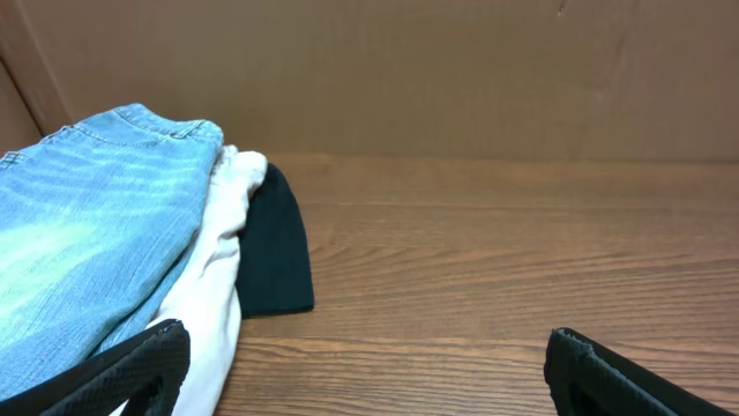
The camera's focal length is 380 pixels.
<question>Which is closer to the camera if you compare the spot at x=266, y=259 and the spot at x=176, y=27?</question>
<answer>The spot at x=266, y=259</answer>
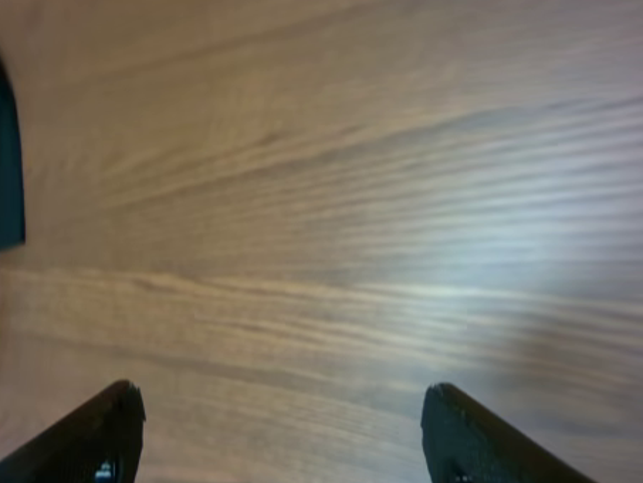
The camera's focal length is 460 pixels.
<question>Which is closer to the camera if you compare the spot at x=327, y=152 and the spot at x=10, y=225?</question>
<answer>The spot at x=327, y=152</answer>
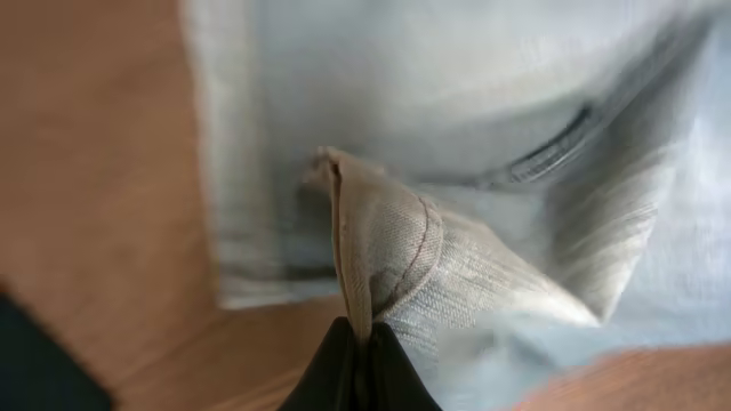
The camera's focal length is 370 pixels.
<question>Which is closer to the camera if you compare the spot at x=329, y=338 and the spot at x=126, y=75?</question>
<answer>The spot at x=329, y=338</answer>
